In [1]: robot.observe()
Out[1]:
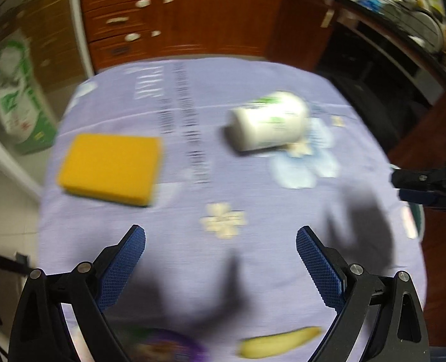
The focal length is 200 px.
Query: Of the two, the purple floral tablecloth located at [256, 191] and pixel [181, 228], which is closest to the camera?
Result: pixel [181, 228]
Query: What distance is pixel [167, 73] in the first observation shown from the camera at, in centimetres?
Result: 30.9 centimetres
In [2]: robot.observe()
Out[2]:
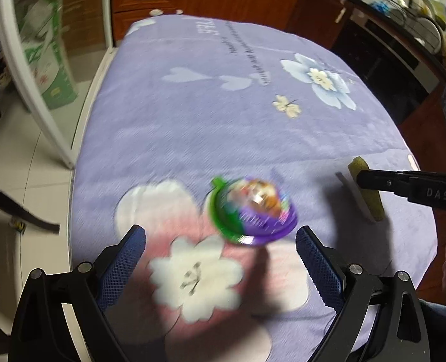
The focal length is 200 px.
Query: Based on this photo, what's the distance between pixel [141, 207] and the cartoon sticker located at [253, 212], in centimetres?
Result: 7.9 centimetres
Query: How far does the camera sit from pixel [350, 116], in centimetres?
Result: 26.3 centimetres
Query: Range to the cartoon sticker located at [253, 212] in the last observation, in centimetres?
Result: 12.3 centimetres
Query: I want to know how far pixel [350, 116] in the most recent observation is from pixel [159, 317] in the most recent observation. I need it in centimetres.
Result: 36.1 centimetres
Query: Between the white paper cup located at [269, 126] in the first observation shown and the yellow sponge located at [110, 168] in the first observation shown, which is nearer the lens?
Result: the yellow sponge
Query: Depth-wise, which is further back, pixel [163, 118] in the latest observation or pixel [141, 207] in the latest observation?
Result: pixel [163, 118] in the latest observation
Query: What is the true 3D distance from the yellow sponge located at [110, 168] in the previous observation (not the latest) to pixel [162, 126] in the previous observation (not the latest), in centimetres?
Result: 9.9 centimetres
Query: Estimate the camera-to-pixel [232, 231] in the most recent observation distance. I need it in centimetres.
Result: 12.9 centimetres
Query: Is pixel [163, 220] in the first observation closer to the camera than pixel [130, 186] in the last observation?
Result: no
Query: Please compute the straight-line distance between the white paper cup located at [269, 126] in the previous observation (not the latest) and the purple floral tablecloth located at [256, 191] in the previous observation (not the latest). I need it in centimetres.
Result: 7.5 centimetres
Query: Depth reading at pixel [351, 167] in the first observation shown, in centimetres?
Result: 26.8 centimetres
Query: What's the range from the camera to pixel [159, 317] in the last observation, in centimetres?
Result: 10.1 centimetres
